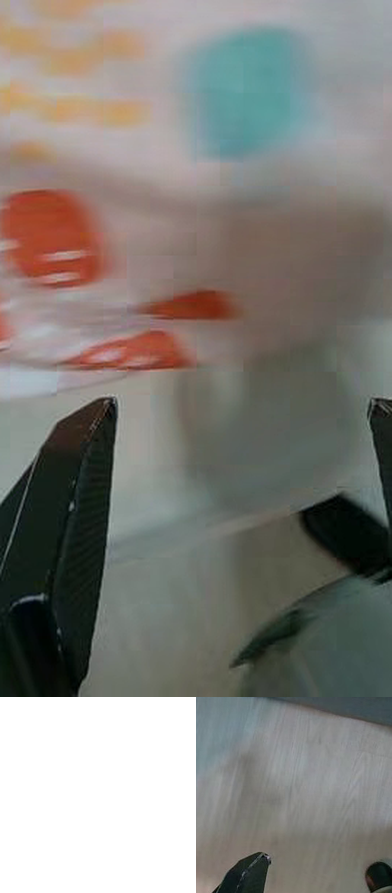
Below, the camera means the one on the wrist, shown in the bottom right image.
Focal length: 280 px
Estimate the true distance between pixel [338, 729] and the floor at pixel [281, 791].

Approx. 20 centimeters.

Estimate the true distance between pixel [203, 746] and pixel [311, 767].

Approx. 27 centimeters.

Estimate the true distance between pixel [313, 871] and pixel [196, 736].

Approx. 44 centimeters.

Estimate the true distance between pixel [243, 747] and pixel [218, 859].

Approx. 27 centimeters.

i need the depth for the floor at pixel [281, 791]

Approx. 67 centimeters.

